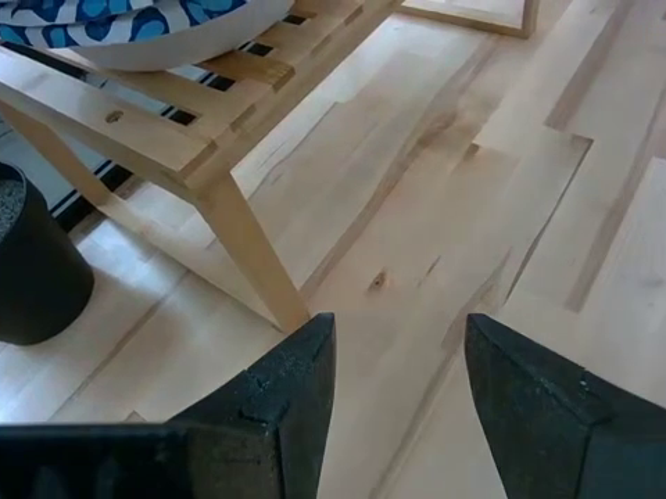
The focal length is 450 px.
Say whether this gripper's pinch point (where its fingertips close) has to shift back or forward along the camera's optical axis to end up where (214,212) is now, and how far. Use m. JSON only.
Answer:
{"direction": "forward", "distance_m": 0.094}

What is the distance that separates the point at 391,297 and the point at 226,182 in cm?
15.8

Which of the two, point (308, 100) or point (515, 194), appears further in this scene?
point (308, 100)

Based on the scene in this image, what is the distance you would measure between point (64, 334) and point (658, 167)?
475mm

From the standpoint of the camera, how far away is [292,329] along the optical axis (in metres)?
0.305

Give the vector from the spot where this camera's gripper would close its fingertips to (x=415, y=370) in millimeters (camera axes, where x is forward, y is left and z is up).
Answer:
(173, -36, -57)

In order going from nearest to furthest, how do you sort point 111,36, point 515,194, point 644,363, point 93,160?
point 111,36 → point 644,363 → point 515,194 → point 93,160

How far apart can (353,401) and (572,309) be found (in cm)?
15.3

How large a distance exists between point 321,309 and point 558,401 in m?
0.263

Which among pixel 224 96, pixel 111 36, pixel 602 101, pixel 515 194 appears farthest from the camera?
pixel 602 101

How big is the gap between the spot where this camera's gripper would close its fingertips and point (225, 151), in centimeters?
11.8

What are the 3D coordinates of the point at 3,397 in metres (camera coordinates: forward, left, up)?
(0.339, 0.240, -0.108)

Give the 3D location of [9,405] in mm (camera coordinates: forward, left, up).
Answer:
(333, 232, -112)

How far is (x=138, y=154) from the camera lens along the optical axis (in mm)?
190

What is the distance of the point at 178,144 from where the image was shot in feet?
0.610

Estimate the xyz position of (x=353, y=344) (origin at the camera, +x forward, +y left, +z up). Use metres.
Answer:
(0.302, -0.014, -0.064)

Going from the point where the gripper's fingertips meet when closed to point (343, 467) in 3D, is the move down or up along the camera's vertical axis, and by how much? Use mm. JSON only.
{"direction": "down", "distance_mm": 107}

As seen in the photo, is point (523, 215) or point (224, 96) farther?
point (523, 215)

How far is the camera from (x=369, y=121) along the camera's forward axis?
0.424 m

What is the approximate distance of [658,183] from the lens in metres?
0.318

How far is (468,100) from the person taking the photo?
0.411 meters

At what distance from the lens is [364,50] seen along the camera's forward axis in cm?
49.0

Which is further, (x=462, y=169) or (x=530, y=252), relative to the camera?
(x=462, y=169)

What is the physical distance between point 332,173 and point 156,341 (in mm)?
195

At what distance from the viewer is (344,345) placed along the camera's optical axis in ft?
0.992

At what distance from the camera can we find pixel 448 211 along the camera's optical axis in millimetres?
345

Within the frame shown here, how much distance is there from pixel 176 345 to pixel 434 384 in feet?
0.607
